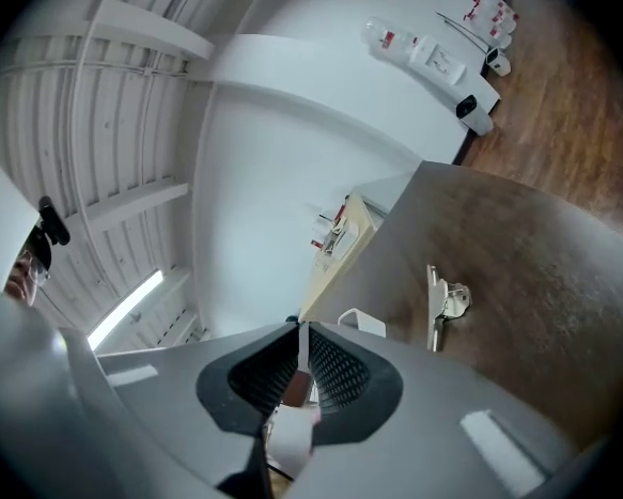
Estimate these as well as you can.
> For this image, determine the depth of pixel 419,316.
10.7 in
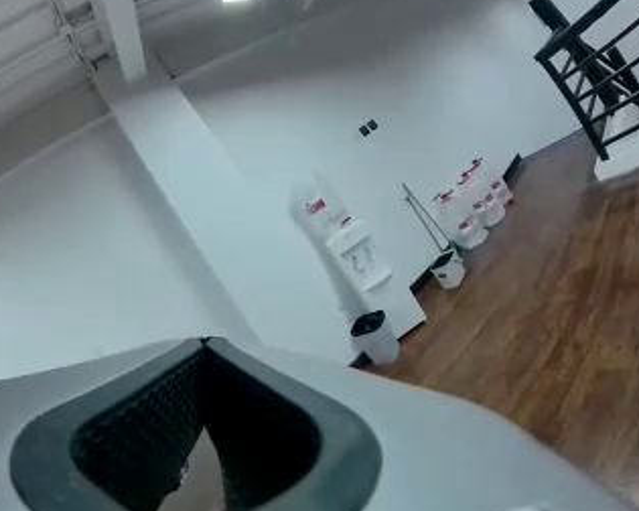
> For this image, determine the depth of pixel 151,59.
69.2 in
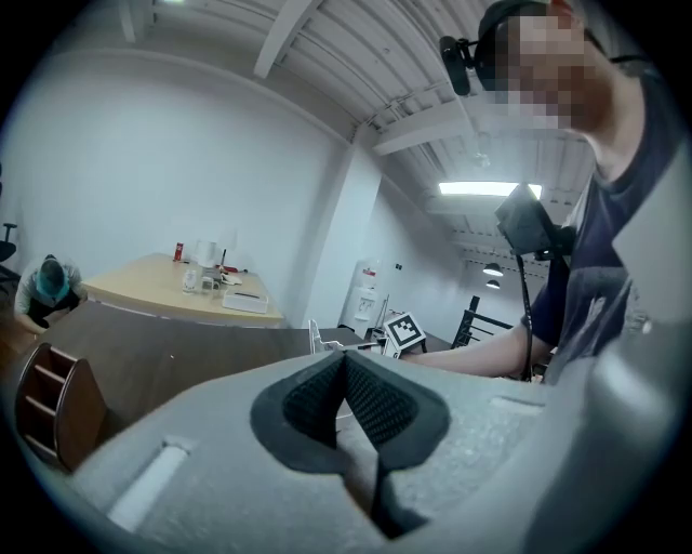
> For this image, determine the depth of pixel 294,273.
72.2 in
